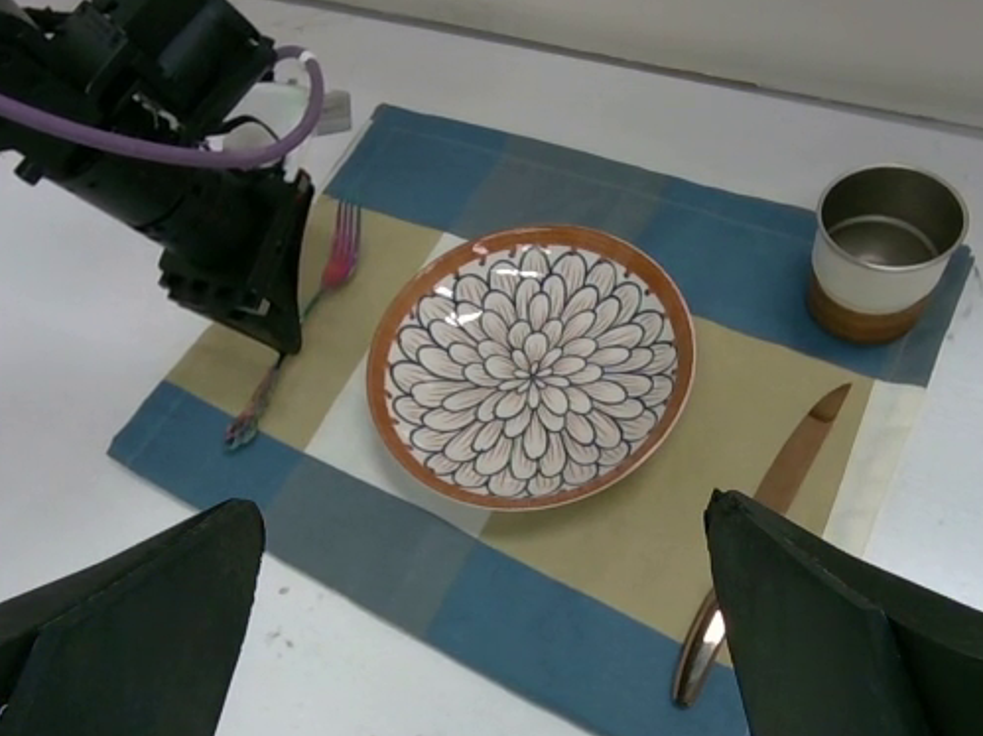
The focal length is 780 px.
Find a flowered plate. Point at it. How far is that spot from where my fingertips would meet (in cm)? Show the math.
Where the fingertips would meet: at (482, 513), depth ≈ 14.9 cm
Flowered plate: at (530, 372), depth ≈ 50.4 cm
Forward = object depth - fingertip depth = 50.4 - 14.9 = 35.5 cm
Right of the fingertips ≈ 1.9 cm
Down from the fingertips ≈ -4.5 cm
Distance = sqrt(forward^2 + right^2 + down^2) = sqrt(35.5^2 + 1.9^2 + (-4.5)^2) = 35.8 cm
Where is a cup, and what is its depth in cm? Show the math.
Position in the image: (893, 221)
Opposite edges: (876, 343), (898, 165)
Size in pixels = sqrt((898 - 876)^2 + (343 - 165)^2) = 179 px
Physical size ≈ 10.3 cm
Distance = focal length * physical size / size in pixels = 780 * 10.3 / 179 = 44.9 cm
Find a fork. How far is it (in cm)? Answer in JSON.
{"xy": [345, 239], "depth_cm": 59.6}
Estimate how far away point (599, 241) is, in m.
0.515
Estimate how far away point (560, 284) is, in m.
0.526
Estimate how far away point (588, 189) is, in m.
0.578
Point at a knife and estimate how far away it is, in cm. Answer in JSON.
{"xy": [785, 477], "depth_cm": 44.4}
